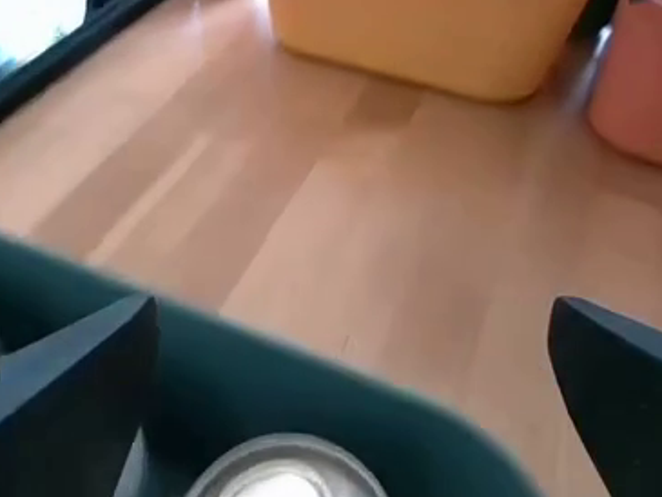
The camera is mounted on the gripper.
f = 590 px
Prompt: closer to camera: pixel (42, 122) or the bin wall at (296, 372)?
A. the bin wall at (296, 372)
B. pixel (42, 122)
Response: A

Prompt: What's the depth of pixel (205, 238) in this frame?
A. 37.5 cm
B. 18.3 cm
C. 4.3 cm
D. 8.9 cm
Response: A

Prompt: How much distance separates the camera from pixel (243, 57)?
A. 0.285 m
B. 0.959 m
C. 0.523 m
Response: C

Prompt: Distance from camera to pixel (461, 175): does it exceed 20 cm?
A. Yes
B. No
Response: A

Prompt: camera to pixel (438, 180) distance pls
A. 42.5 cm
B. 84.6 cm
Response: A

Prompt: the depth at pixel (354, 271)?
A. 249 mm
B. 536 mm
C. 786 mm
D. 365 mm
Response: D

